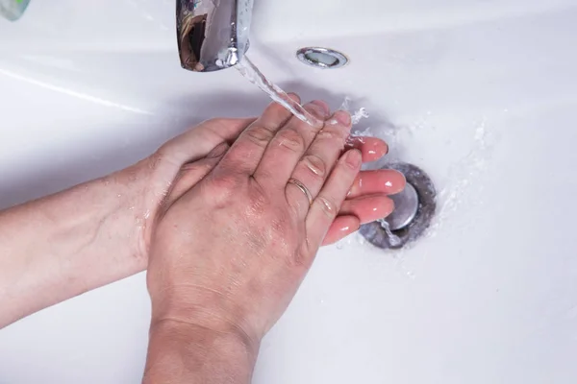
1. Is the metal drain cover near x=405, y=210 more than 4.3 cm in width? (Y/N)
Y
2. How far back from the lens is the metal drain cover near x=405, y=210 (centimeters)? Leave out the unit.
74.2
